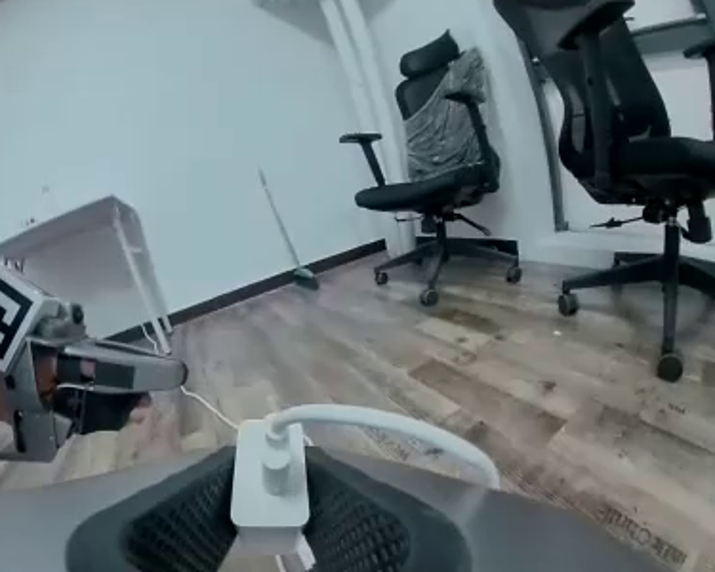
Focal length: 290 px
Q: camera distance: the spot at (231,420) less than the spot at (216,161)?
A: Yes
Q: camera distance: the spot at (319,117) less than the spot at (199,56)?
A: No
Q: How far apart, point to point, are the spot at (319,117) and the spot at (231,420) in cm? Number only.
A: 203
